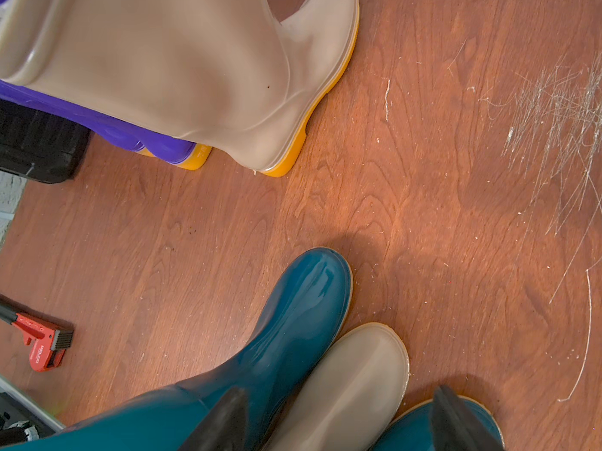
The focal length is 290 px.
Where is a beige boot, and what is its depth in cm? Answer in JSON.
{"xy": [184, 60], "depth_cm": 20.1}
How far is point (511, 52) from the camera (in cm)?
32.0
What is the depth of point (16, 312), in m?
0.448
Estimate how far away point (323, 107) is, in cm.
37.0
